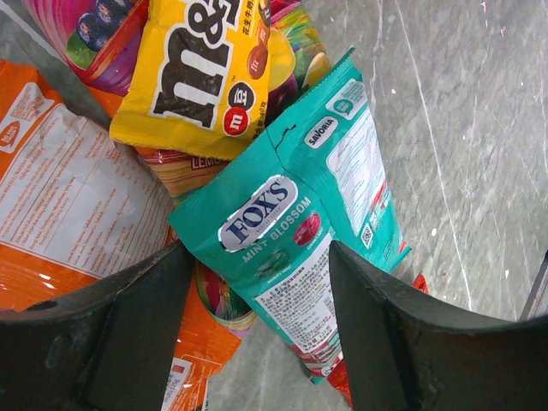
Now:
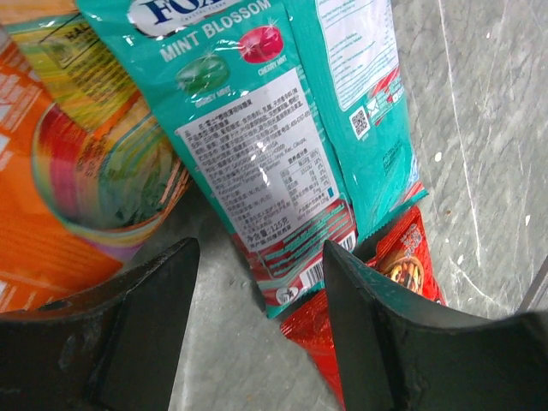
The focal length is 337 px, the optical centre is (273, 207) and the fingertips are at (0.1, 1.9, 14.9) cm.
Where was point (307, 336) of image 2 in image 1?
[343, 385]
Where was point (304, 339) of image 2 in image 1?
[341, 386]
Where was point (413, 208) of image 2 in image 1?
[419, 276]
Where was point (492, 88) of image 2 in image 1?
[470, 175]
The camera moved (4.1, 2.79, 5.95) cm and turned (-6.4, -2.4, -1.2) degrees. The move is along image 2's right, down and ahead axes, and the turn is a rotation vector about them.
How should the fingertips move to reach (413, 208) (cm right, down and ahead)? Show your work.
In image 1: (419, 276)
Lens distortion: small
With the camera's turn undone = (419, 276) rotated by (6.4, 2.4, 1.2) degrees = (432, 242)
Shift in y = 242 − 208 = 34 px
Pixels from centre = 242 − 207 = 35 px
Depth = (focal length × move down − pixels from centre × move ahead) / shift = (337 × 2.79 − 35 × 5.95) / 34 = (940.23 − 208.25) / 34 = 731.98 / 34 = 21.5 cm
Right of the camera = (x − centre x) × depth / focal length = (413 − 273) × 21.5 / 337 = 8.9 cm
Down from the camera = (y − centre y) × depth / focal length = (208 − 207) × 21.5 / 337 = 0.1 cm
Offset = (right, down, depth) − fingertips = (8.9, 0.1, 21.5) − (0.1, 1.9, 14.9) = (8.8, -1.8, 6.6) cm
Is that point where the fingertips would close? no
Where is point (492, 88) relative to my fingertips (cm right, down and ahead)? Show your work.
In image 1: (470, 175)
Lens distortion: small
With the camera's turn undone = (470, 175) rotated by (6.4, 2.4, 1.2) degrees = (494, 140)
Shift in y = 140 − 88 = 52 px
Pixels from centre = 140 − 207 = -67 px
Depth = (focal length × move down − pixels from centre × move ahead) / shift = (337 × 2.79 − (-67) × 5.95) / 52 = (940.23 − (-398.65)) / 52 = 1338.88 / 52 = 25.7 cm
Right of the camera ≈ 17.0 cm
Down from the camera ≈ -9.3 cm
Offset = (right, down, depth) − fingertips = (17.0, -9.3, 25.7) − (0.1, 1.9, 14.9) = (16.9, -11.2, 10.8) cm
Is that point where the fingertips would close? no
